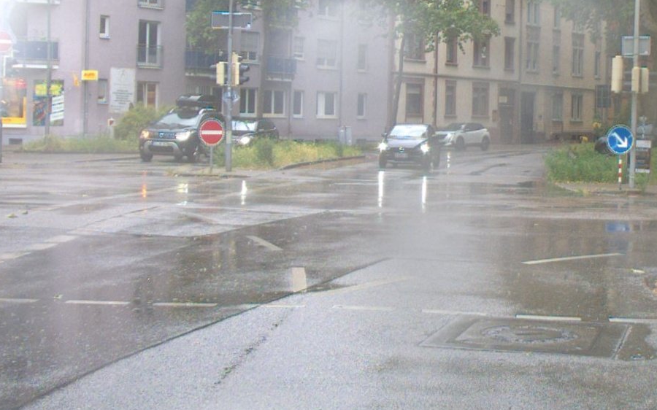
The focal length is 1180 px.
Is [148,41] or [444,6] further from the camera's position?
[444,6]

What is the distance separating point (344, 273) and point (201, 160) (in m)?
19.8

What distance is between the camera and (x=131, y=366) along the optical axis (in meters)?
7.35

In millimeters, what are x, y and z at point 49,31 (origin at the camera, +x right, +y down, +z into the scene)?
(-12387, -7443, 54443)

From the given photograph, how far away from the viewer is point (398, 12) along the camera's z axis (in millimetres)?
68518

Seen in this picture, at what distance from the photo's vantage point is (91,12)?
178ft

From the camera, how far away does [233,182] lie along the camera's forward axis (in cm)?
3053

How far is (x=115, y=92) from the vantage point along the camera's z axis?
55867 millimetres

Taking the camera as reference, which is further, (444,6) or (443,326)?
(444,6)

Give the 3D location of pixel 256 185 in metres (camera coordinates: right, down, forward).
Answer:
(-1.80, -0.48, 30.60)

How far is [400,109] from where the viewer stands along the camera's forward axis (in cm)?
7365

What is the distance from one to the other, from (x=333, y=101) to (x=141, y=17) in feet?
50.9

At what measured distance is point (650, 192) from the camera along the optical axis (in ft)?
87.8

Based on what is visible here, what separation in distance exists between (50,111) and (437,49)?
29.9 metres

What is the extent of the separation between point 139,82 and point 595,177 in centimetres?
3033

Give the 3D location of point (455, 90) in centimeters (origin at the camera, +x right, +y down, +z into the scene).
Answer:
(848, -734, 7872)

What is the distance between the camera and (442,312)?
910cm

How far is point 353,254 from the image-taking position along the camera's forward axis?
12.3 m

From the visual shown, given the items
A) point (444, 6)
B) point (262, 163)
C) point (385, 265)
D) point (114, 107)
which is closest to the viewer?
point (385, 265)

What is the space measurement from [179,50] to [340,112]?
13.2 meters

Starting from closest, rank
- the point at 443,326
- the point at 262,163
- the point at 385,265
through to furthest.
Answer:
the point at 443,326 → the point at 385,265 → the point at 262,163

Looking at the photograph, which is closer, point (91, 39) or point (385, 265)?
point (385, 265)

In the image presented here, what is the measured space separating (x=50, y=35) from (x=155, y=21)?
5.29 metres
